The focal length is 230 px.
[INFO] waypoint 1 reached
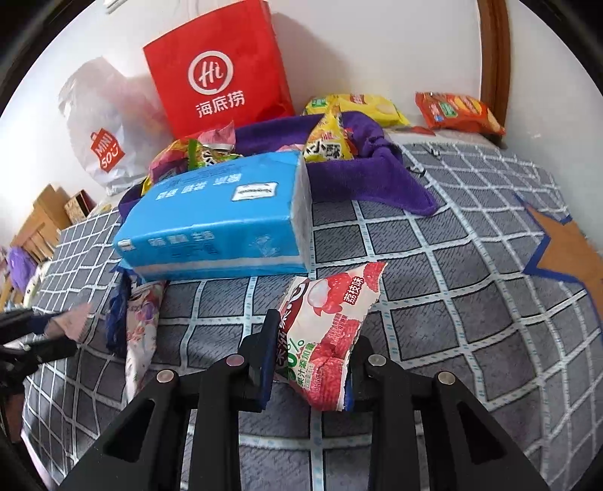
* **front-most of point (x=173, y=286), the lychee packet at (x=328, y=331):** The lychee packet at (x=328, y=331)
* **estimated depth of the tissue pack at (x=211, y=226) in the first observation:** 0.124 m
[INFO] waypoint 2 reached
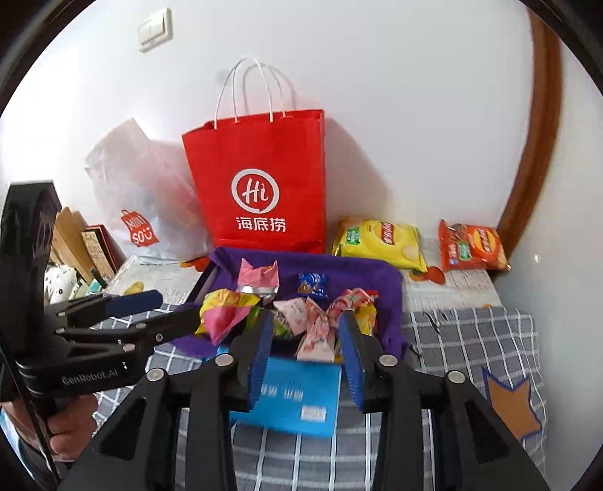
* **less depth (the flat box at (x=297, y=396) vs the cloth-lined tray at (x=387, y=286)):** The flat box
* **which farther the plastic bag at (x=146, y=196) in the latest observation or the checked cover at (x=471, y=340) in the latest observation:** The plastic bag
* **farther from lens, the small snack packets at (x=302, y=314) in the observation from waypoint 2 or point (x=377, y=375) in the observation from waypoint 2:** The small snack packets at (x=302, y=314) in the observation from waypoint 2
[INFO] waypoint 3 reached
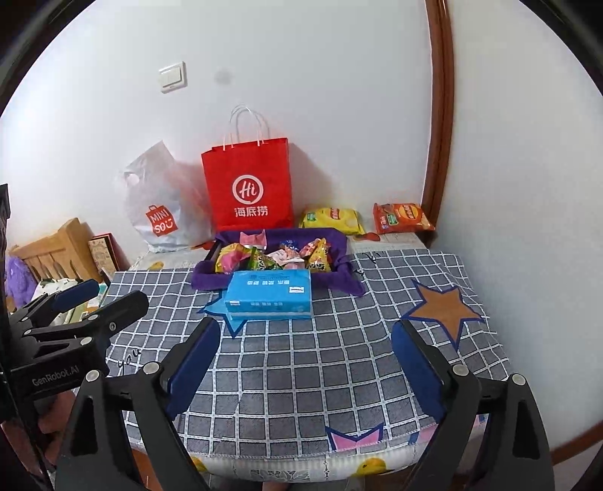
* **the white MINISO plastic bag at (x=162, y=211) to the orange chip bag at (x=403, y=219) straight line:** 0.720 m
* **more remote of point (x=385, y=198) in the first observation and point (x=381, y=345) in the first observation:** Point (x=385, y=198) in the first observation
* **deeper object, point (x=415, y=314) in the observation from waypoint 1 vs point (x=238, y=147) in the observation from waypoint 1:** Point (x=238, y=147) in the observation from waypoint 1
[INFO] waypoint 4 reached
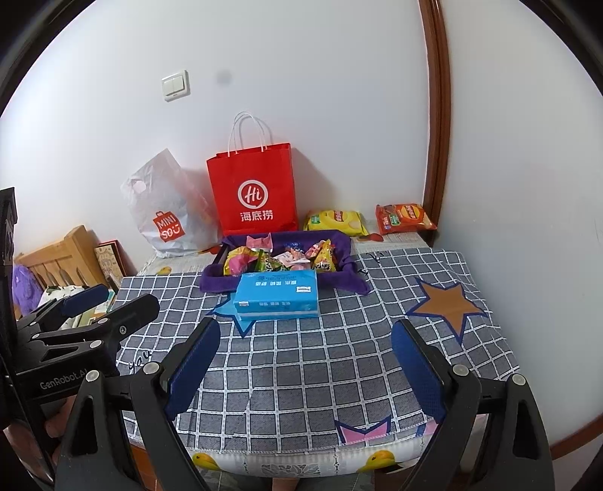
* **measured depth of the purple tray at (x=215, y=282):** 0.491 m
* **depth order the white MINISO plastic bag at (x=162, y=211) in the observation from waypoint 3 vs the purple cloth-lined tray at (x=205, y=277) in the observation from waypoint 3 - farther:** The white MINISO plastic bag
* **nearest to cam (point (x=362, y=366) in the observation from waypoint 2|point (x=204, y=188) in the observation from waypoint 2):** Point (x=362, y=366) in the observation from waypoint 2
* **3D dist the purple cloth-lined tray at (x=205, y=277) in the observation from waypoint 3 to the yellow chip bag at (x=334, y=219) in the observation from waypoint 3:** 0.394 m
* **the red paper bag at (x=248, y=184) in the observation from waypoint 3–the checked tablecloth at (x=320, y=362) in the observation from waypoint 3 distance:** 0.464 m
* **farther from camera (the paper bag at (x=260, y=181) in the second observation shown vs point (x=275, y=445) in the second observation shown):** The paper bag at (x=260, y=181) in the second observation shown
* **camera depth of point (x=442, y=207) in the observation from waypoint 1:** 0.174 m
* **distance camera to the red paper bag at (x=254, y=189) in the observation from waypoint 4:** 0.601 m
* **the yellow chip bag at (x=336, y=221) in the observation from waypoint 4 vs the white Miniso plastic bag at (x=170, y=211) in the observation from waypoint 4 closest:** The white Miniso plastic bag
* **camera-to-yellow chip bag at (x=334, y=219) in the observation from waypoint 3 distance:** 0.675 m
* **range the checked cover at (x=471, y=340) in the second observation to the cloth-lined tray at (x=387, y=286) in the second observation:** 0.179 m
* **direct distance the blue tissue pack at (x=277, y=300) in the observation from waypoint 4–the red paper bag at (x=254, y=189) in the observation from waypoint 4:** 0.337 m
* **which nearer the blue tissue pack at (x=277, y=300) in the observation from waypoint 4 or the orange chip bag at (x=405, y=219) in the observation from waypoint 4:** The blue tissue pack
